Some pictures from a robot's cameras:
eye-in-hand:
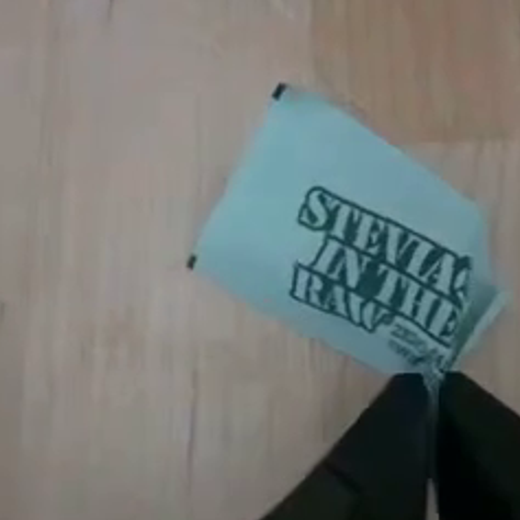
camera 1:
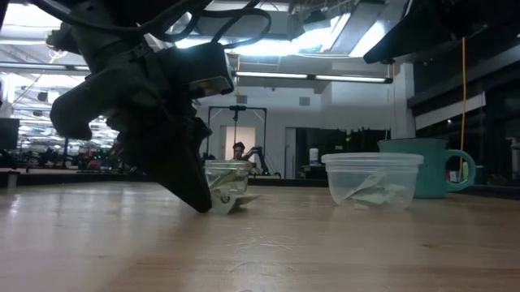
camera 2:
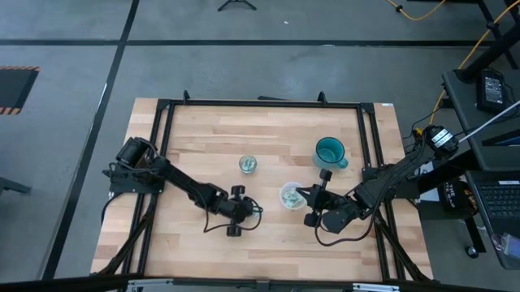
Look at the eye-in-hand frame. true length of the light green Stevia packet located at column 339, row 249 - 4.5 cm
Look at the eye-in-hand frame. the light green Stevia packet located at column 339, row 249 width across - 3.2 cm
